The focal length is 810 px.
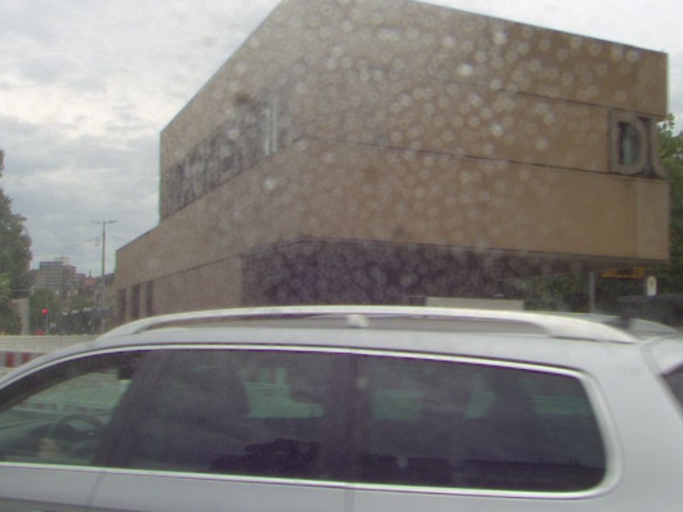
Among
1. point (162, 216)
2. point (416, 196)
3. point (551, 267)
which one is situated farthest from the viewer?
point (162, 216)

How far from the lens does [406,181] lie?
15882mm

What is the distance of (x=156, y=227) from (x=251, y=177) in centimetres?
1041

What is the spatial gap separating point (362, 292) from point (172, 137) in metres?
9.69

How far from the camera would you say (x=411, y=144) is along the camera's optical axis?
52.5 feet

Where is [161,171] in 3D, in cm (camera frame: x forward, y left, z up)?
(2668, 592, 266)

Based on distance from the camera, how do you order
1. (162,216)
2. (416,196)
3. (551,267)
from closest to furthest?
(416,196) → (551,267) → (162,216)

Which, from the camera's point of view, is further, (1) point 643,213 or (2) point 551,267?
(2) point 551,267

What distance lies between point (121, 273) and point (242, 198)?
17285 millimetres

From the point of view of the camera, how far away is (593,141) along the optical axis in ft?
58.8

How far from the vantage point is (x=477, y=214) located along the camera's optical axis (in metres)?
16.5

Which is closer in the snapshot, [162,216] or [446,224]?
[446,224]

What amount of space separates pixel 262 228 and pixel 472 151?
4.59m

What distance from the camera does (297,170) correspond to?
15259 mm

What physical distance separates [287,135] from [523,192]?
5075 millimetres

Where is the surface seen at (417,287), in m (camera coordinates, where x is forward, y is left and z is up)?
(19.85, -1.85, -0.74)

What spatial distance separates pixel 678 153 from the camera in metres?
67.5

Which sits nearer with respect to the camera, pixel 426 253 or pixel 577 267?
pixel 426 253

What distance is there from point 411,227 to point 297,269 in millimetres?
3835

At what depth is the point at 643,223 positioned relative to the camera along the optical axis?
60.1 feet

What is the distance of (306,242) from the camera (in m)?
14.9

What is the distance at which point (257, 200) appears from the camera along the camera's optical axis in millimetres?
17385

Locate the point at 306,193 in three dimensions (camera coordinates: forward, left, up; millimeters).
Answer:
(14996, 640, 1097)
